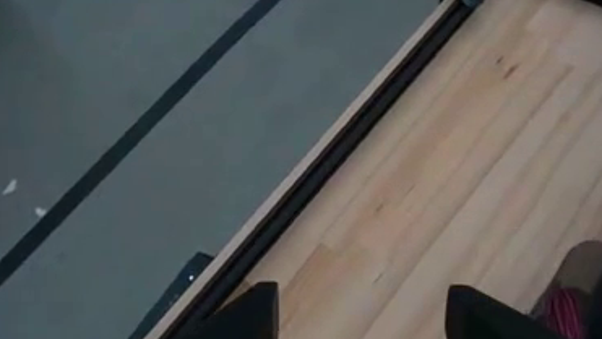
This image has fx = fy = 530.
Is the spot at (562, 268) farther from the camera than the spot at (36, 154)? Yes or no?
no

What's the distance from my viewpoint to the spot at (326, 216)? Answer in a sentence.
Measured from the camera, the spot at (326, 216) is 1.8 feet away.

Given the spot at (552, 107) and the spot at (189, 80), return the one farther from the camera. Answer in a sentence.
Between the spot at (552, 107) and the spot at (189, 80), the greater distance from the camera belongs to the spot at (189, 80).

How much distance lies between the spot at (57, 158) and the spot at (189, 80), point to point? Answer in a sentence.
In the real scene, the spot at (57, 158) and the spot at (189, 80) are separated by 1.7 feet, point to point.

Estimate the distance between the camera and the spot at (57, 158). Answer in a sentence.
Looking through the camera, the spot at (57, 158) is about 6.1 feet away.

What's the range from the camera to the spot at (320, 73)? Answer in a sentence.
The camera is separated from the spot at (320, 73) by 5.9 feet.

